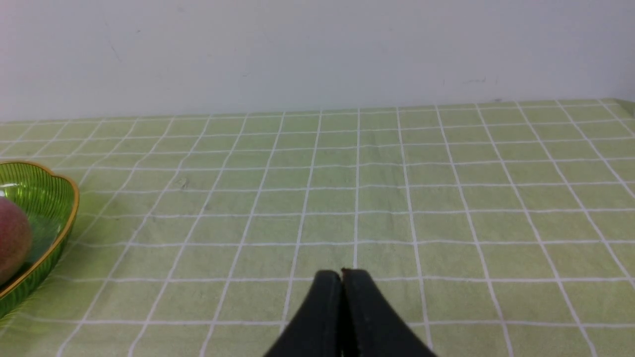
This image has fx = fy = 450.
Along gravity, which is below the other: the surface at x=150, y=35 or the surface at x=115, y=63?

The surface at x=115, y=63 is lower.

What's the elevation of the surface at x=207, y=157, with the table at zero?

It's 0 millimeters up.

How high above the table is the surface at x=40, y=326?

Its height is 0 millimeters.

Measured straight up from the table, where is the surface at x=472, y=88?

It's 23 millimeters up.

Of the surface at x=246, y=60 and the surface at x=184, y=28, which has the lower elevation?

The surface at x=246, y=60 is lower.

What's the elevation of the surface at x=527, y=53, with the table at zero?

Its height is 64 millimeters.

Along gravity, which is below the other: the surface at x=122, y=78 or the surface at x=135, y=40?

The surface at x=122, y=78 is lower.

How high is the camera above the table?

The camera is at 246 millimeters.

